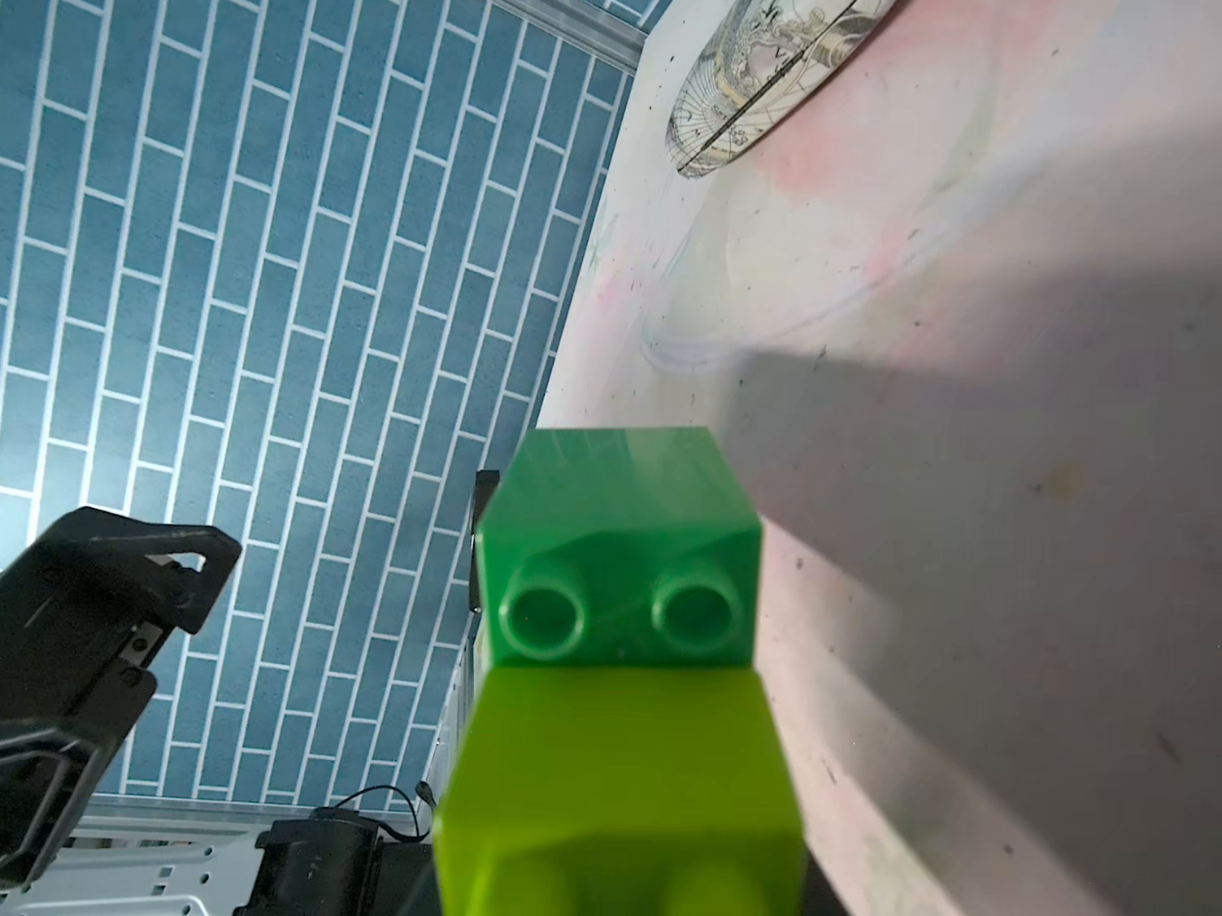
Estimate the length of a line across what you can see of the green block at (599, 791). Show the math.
Real size ≈ 3.5 cm
Opposite edges: (447, 791), (793, 791)
Size in pixels = 793 − 447 = 346 px
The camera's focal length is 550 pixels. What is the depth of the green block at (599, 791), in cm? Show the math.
Depth = focal length × real size / size in pixels = 550 × 3.5 / 346 = 5.6 cm
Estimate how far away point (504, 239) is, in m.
0.680
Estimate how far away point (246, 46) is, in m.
0.582
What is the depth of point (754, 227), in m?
0.251
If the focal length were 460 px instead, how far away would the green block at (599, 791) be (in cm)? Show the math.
Depth = focal length × real size / size in pixels = 460 × 3.5 / 346 = 4.7 cm
